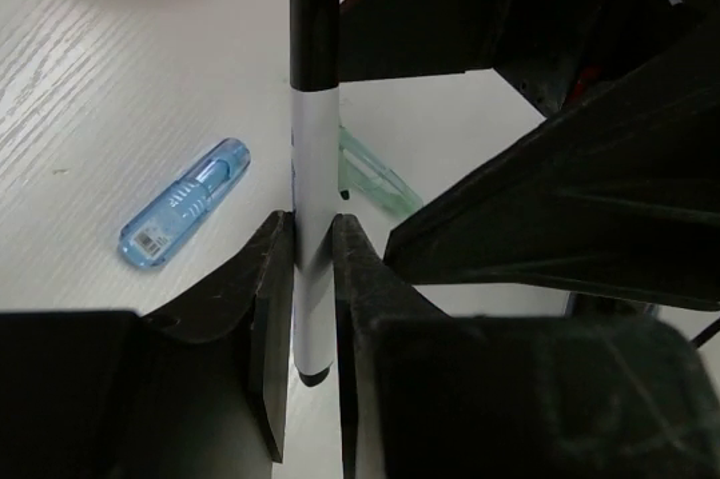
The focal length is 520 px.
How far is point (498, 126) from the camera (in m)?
0.421
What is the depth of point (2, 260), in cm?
23.7
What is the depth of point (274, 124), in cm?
32.1
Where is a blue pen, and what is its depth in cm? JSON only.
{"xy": [163, 226], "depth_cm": 26.3}
